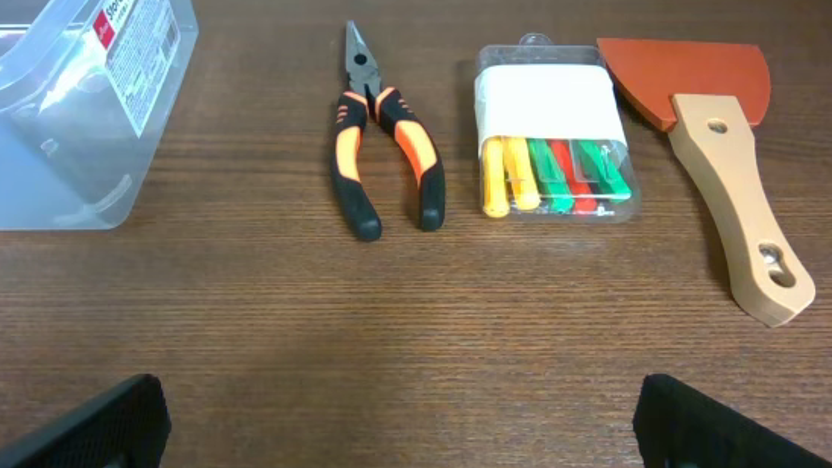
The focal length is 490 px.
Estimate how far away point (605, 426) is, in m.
0.186
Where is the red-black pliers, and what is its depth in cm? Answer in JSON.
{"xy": [366, 101], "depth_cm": 27.9}
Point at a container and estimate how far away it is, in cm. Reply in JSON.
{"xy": [556, 164], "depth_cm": 23.2}
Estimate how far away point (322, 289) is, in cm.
21.9
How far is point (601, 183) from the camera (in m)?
0.228
